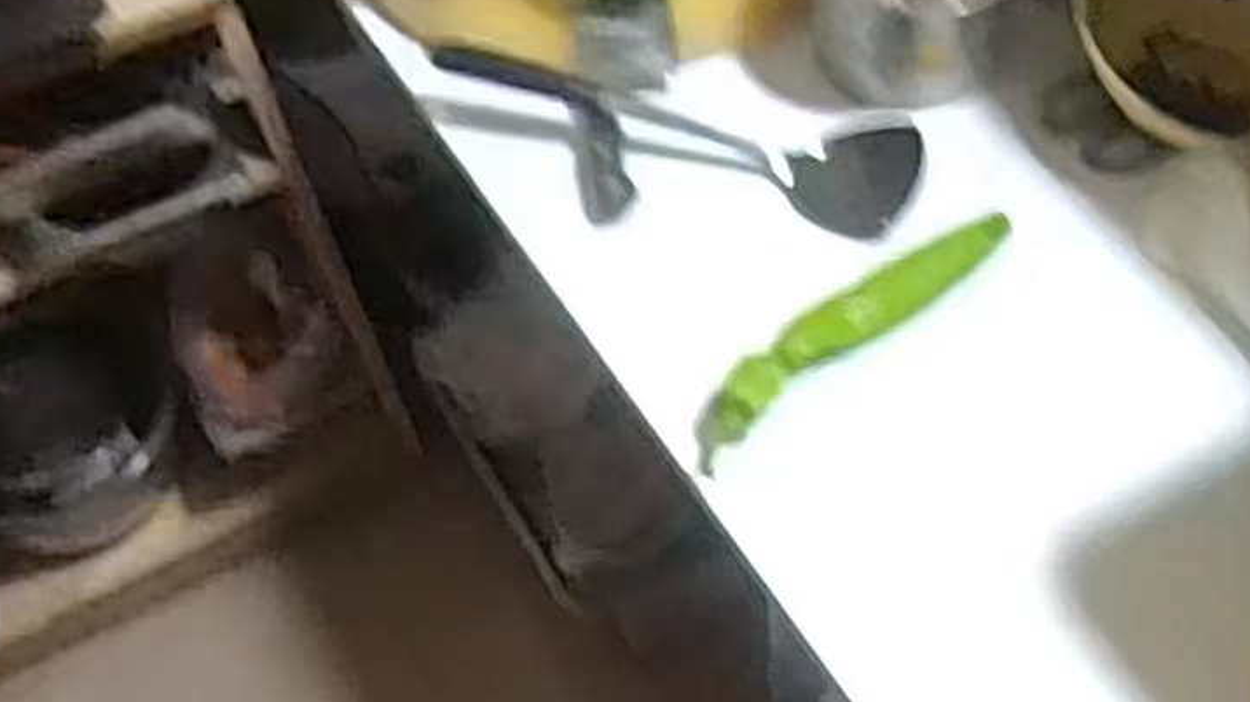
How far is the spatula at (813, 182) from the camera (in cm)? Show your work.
Endpoints: (427, 55), (925, 145)
Real size ≈ 34.3 cm
Apparent size = √((925 − 427)² + (145 − 55)²) = 506 px
Focal length ≈ 1370 px
Depth = focal length × real size ÷ apparent size = 1370 × 34.3 ÷ 506 = 92.9 cm
